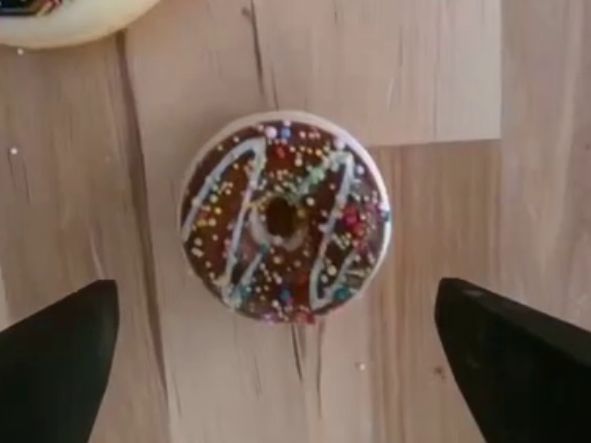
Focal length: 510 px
1. Depth of the surface at (107, 404) from the viewer? Roughly is fine.
134 millimeters
2. Which of the surface at (157, 311) and the small brown sprinkled donut @ (285, 217) is the camera farther from?
the surface at (157, 311)
3. Which is nearer to the camera, would you say: the surface at (367, 369) or the surface at (357, 231)?
the surface at (357, 231)
4. How far from the bench @ (415, 22) is the small brown sprinkled donut @ (285, 217)? Roughly is fine.
54 millimeters
5. i need the depth for the bench @ (415, 22)
Roughly is fine.
119 millimeters
